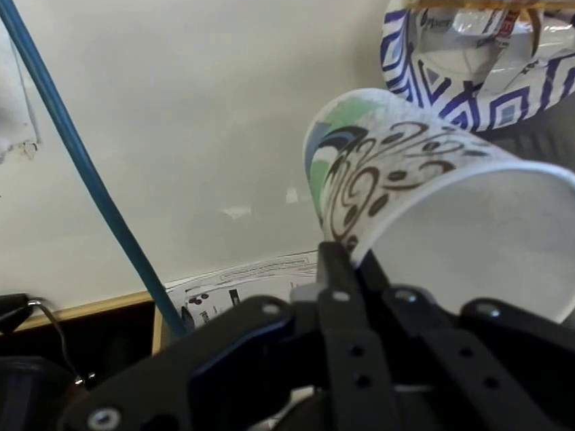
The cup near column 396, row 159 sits 6.6 inches from the camera.
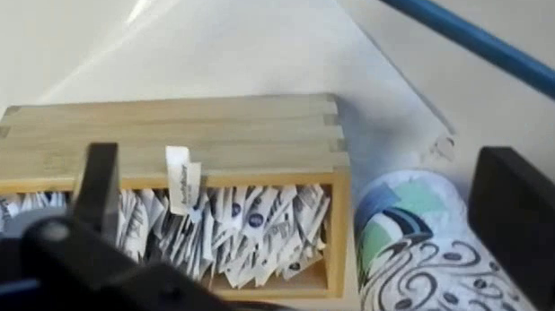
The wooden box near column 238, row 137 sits 12.5 inches from the camera.
